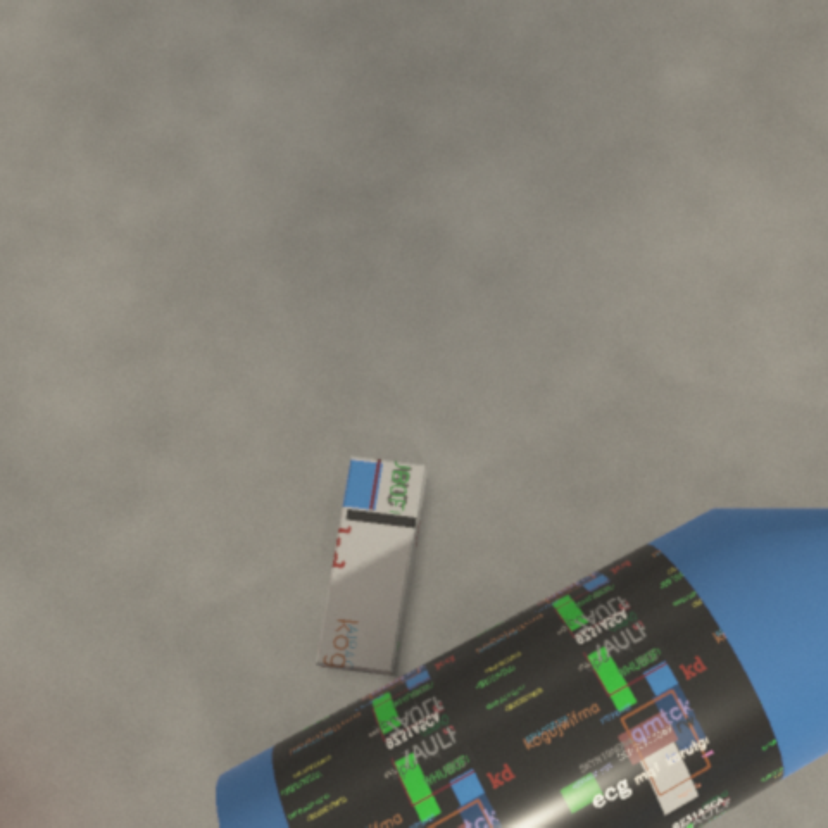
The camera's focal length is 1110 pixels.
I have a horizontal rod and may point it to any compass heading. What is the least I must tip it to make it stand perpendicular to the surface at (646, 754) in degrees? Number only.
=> 72
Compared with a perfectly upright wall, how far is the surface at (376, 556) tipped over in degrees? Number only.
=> 90
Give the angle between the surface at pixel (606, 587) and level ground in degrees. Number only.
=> 55
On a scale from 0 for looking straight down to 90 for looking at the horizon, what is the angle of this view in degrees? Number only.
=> 17
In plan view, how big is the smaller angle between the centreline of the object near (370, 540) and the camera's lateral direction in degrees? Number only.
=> 81
